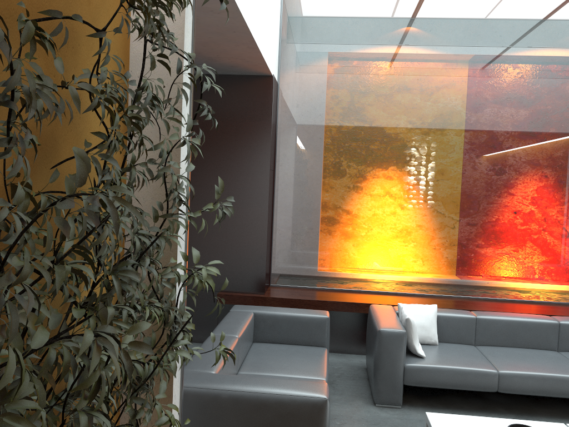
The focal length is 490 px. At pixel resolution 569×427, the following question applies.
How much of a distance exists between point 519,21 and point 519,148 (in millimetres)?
1410

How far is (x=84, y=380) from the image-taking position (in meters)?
0.99

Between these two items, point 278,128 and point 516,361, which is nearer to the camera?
point 516,361

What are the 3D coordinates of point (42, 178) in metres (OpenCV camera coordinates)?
(-0.78, -0.11, 1.59)

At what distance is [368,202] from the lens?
578 centimetres

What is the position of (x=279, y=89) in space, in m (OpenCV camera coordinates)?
(-0.06, -1.47, 5.81)

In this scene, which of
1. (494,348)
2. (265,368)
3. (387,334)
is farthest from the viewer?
(494,348)

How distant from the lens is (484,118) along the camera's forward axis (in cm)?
562

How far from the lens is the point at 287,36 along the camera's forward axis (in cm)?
578

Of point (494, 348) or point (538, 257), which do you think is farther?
point (538, 257)

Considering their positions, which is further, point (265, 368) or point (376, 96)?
point (376, 96)

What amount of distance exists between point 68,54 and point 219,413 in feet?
6.50

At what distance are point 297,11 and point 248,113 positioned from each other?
1418mm

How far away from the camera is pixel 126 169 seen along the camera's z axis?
1.77 m

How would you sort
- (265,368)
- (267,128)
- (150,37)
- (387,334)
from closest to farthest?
(150,37), (265,368), (387,334), (267,128)

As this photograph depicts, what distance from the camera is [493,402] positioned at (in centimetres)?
430

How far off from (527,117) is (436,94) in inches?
40.9

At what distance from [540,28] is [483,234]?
7.86 feet

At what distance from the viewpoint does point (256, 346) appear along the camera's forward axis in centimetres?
433

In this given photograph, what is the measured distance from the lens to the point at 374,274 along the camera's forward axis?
582 centimetres

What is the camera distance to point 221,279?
216 inches

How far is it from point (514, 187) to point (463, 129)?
0.88 meters

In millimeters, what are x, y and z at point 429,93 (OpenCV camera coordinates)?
(1663, -1382, 5660)
